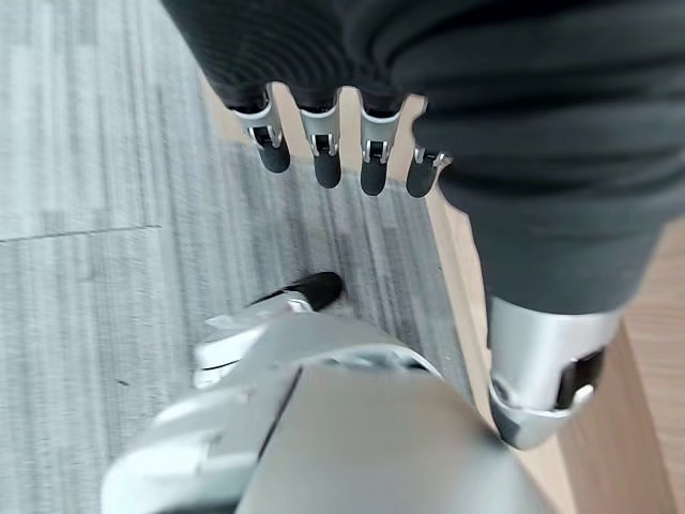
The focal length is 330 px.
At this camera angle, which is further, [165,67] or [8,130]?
[165,67]

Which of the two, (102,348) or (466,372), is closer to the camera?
(102,348)

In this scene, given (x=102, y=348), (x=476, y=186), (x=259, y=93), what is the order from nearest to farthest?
(x=476, y=186)
(x=259, y=93)
(x=102, y=348)

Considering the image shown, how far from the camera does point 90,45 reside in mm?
623

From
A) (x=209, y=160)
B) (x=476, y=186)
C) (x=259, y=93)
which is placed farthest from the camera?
(x=209, y=160)

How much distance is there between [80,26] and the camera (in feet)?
2.051

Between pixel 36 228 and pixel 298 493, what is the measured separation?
688 millimetres

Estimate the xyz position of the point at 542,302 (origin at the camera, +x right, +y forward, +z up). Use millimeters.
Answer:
(38, 66, -5)

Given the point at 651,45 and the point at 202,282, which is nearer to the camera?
the point at 651,45

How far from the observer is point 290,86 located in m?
0.085

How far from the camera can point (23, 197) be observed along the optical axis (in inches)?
21.56

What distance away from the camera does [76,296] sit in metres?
0.540

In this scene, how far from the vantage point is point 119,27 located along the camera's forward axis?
0.644 metres

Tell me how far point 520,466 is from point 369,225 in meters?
0.620

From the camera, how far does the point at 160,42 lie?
0.658 metres

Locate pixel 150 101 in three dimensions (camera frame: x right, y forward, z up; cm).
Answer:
(-37.4, 63.2, 32.8)

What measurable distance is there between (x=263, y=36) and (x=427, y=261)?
668 millimetres

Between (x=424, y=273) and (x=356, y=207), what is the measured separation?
19.8cm

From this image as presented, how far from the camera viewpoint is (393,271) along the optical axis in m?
0.688

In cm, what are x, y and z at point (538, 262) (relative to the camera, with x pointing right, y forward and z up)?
(3.4, 6.2, 0.2)

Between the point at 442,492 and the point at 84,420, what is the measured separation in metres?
0.624

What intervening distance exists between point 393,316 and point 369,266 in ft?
0.365

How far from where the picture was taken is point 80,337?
53.0cm
